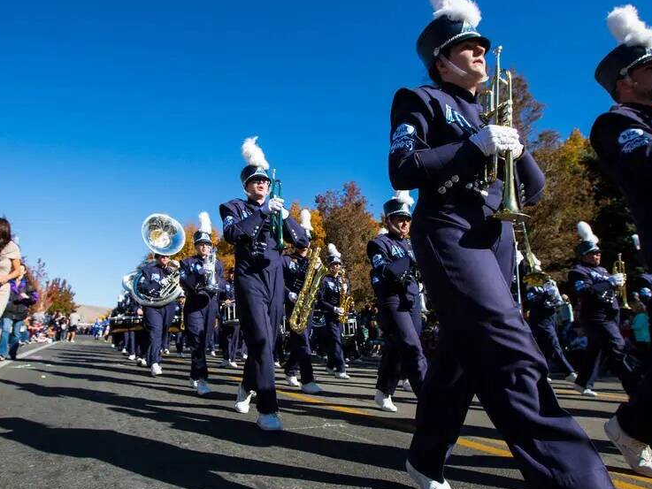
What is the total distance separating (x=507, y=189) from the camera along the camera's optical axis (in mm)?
2120

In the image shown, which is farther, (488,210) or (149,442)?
(149,442)

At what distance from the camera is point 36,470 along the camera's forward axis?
2.72 meters

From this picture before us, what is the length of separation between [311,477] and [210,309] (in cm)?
605

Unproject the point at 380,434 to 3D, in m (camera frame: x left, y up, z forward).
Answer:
(-0.40, -1.38, 3.86)

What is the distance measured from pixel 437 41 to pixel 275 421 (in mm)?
2814

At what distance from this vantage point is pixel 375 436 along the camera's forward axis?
3.78 m

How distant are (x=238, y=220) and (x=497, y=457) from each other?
2.78m

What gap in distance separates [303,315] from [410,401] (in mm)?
2398

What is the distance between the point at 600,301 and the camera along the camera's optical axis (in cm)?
631

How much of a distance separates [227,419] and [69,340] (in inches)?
1722

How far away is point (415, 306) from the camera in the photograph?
5.50m

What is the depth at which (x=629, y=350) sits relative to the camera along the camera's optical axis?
20.5 ft

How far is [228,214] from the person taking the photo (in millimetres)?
4755

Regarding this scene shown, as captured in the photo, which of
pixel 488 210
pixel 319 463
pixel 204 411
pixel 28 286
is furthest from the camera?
pixel 28 286

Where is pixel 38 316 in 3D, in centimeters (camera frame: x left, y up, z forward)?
(2266, -567, 4286)

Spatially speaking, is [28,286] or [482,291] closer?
[482,291]

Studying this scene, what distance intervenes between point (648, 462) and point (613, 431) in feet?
0.71

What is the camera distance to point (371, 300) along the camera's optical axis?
26582mm

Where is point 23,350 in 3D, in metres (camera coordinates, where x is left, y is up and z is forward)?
(10.05, -3.54, 18.06)

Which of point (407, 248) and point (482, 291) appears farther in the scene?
point (407, 248)

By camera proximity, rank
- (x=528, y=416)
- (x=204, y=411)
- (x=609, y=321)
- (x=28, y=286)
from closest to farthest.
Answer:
(x=528, y=416), (x=204, y=411), (x=609, y=321), (x=28, y=286)

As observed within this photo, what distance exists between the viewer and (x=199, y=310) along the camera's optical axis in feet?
26.6
